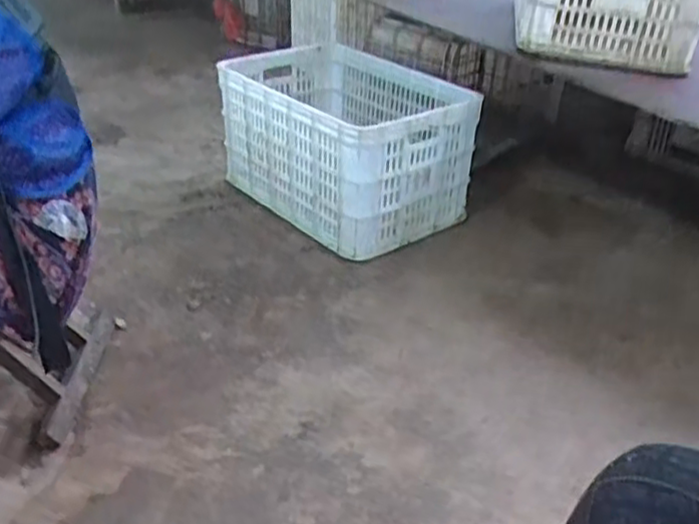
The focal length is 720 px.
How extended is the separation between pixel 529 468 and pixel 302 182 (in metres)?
0.795

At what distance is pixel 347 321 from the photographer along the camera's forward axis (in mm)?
1326

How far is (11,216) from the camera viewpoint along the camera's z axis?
0.808 metres

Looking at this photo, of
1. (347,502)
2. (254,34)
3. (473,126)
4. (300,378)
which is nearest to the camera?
(347,502)

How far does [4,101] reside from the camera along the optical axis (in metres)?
0.801

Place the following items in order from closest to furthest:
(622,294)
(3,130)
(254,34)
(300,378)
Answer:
(3,130)
(300,378)
(622,294)
(254,34)

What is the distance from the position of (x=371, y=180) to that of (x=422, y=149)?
0.171 m

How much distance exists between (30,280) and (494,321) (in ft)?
2.821

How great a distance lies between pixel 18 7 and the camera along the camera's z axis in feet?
3.067

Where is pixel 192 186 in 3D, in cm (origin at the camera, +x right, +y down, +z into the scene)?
(-38.2, -18.2, 173.6)

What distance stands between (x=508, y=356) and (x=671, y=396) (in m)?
0.294

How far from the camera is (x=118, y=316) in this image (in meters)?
1.284

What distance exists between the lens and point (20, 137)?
82.6cm

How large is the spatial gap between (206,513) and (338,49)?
4.022ft

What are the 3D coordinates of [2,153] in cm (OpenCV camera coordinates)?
(-38.9, -12.1, 80.1)

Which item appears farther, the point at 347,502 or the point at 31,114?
the point at 347,502

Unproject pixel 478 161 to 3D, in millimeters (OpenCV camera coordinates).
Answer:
(424, -329, 2352)

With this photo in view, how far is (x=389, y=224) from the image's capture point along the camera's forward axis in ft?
5.059

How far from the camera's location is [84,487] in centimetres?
96.4

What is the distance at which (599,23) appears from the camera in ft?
4.702

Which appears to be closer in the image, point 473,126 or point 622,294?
point 622,294

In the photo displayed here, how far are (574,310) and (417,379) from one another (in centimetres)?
40.2

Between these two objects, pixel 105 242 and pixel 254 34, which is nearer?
pixel 105 242
